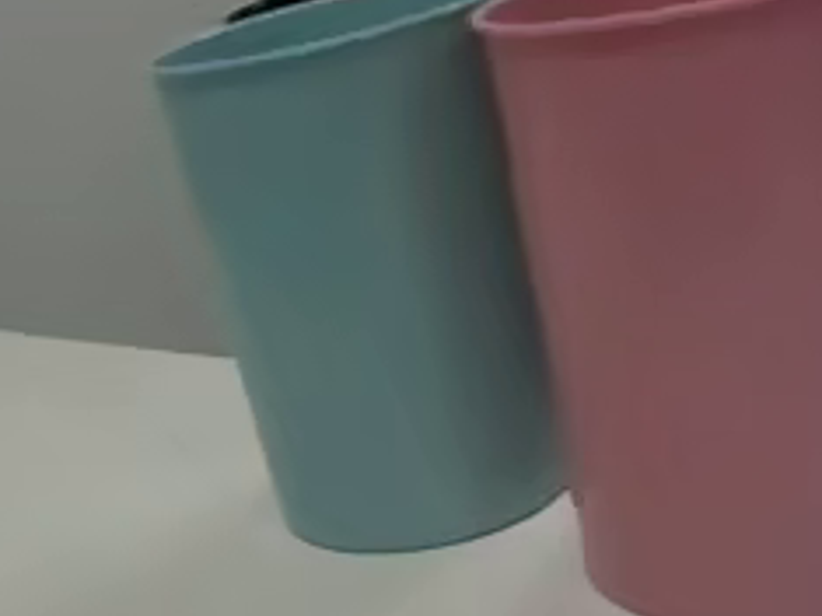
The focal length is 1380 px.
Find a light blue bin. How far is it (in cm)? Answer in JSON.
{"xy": [355, 201], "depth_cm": 53.9}
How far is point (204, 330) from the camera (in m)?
2.053
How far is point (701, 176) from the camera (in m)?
0.418
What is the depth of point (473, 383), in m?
0.579
